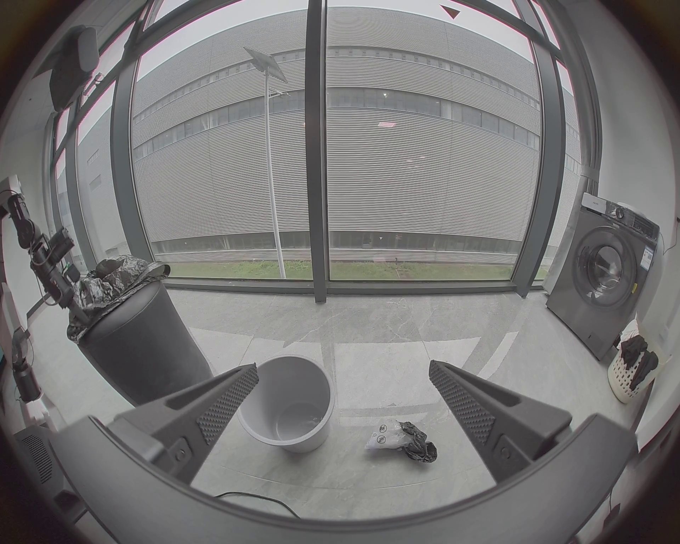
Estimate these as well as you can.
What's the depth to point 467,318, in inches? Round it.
That's 19in.
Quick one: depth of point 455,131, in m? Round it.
It's about 0.41m away.
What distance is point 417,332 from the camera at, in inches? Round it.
About 18in.
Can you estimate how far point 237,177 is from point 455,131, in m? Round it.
0.68m
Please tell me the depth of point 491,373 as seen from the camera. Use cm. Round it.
Looks like 32cm.
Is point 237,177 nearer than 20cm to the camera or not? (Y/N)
N
